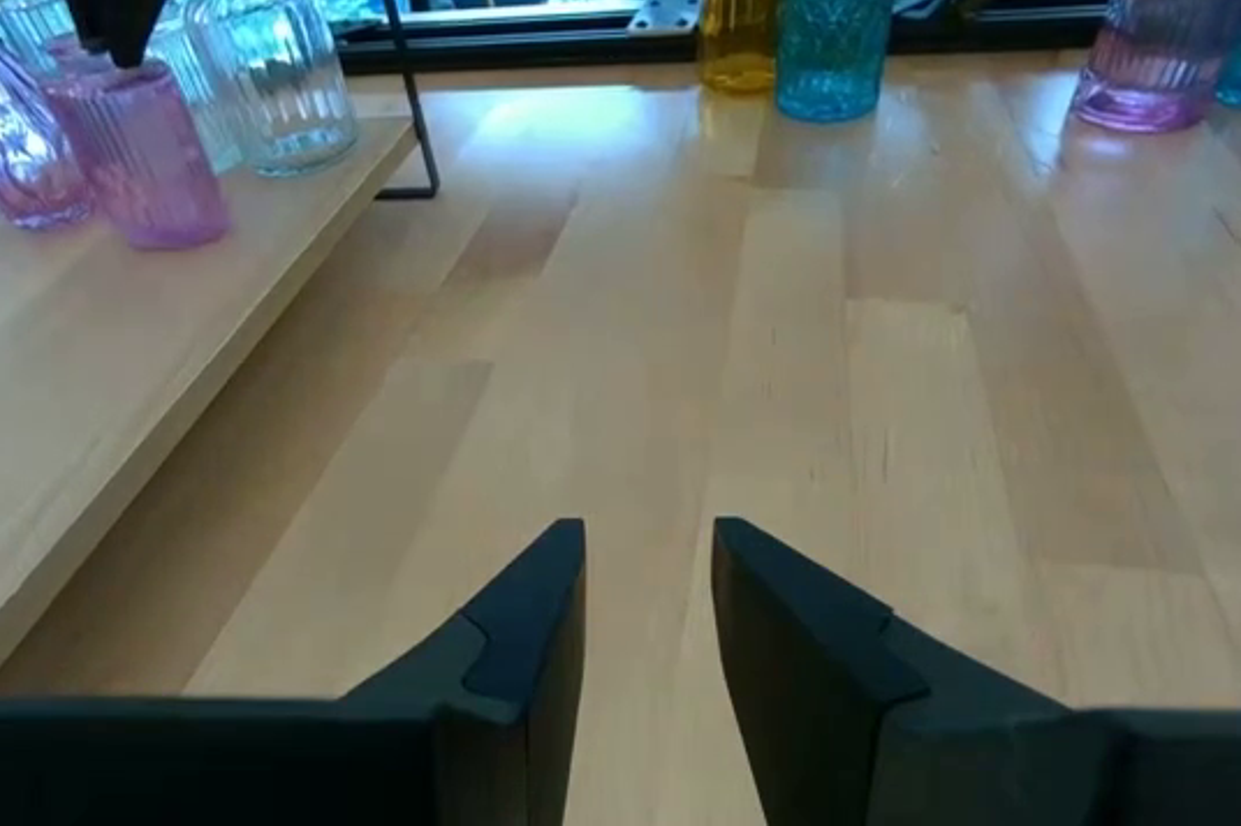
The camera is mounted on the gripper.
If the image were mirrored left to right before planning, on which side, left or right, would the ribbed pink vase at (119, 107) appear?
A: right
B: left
A

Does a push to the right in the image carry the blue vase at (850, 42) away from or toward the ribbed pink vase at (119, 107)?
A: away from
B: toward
A

